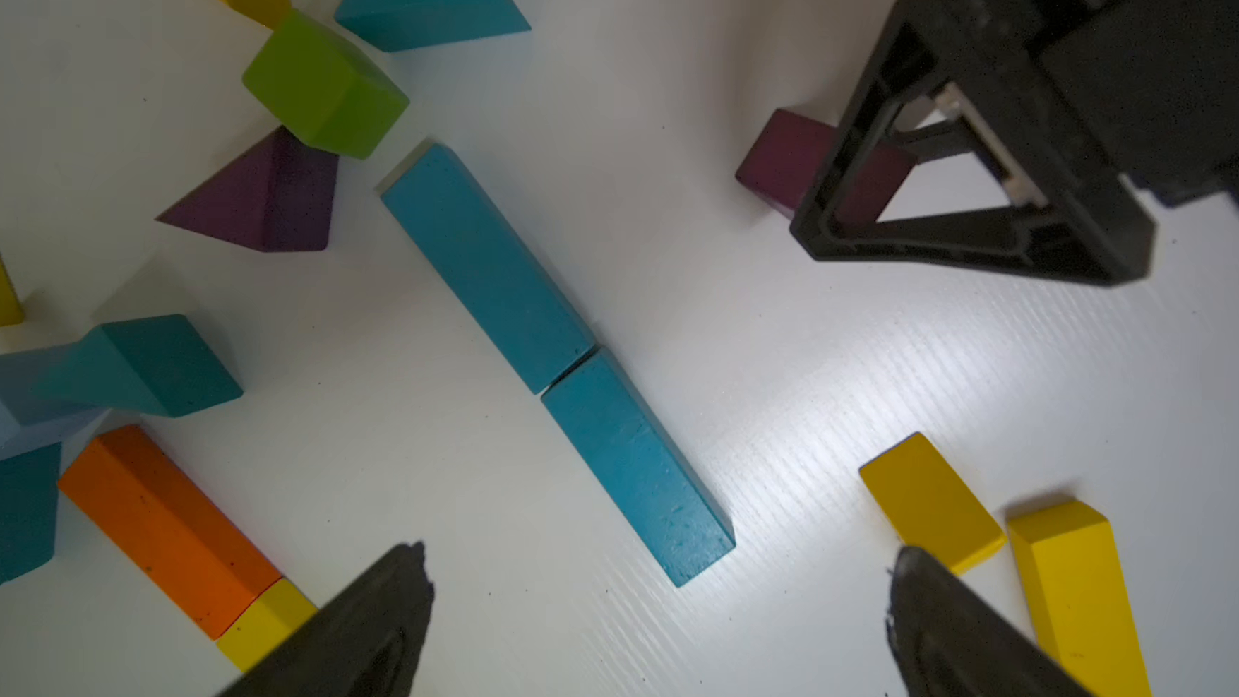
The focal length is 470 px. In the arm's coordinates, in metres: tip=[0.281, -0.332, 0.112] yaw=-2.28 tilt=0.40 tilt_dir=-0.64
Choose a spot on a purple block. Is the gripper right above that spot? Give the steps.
Purple block: pixel (261, 205)
Spot straight below the gripper: (666, 420)
Offset right in the image ≈ -0.136 m
Offset up in the image ≈ 0.077 m
Image right, in the arm's axes = (cos(yaw), sin(yaw)) = (cos(-2.28), sin(-2.28)) = (-0.651, -0.759)
Image up, in the arm's axes = (-sin(yaw), cos(yaw)) = (0.759, -0.651)
Move = offset right * image right + offset up * image up = -0.136 * (-0.651, -0.759) + 0.077 * (0.759, -0.651) = (0.147, 0.053) m
Goal = tip + move = (0.281, -0.332) + (0.147, 0.053) = (0.428, -0.279) m
Length of the move = sqrt(0.147^2 + 0.053^2) = 0.156 m
Lined up (within 0.02 m)? 0.156 >= 0.02, so no
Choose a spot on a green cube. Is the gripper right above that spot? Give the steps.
Green cube: pixel (313, 79)
Spot straight below the gripper: (666, 420)
Offset right in the image ≈ -0.114 m
Offset up in the image ≈ 0.114 m
Image right, in the arm's axes = (cos(yaw), sin(yaw)) = (cos(-2.28), sin(-2.28)) = (-0.651, -0.759)
Image up, in the arm's axes = (-sin(yaw), cos(yaw)) = (0.759, -0.651)
Move = offset right * image right + offset up * image up = -0.114 * (-0.651, -0.759) + 0.114 * (0.759, -0.651) = (0.161, 0.012) m
Goal = tip + move = (0.281, -0.332) + (0.161, 0.012) = (0.442, -0.320) m
Length of the move = sqrt(0.161^2 + 0.012^2) = 0.161 m
Lined up (within 0.02 m)? 0.161 >= 0.02, so no
